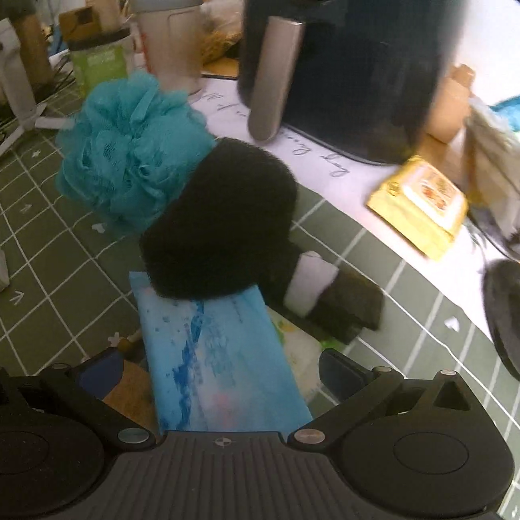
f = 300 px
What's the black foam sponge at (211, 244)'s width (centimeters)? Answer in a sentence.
The estimated width of the black foam sponge at (211, 244) is 6.3 centimeters.
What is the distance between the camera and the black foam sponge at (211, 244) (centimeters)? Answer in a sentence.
The camera is separated from the black foam sponge at (211, 244) by 15.1 centimeters.
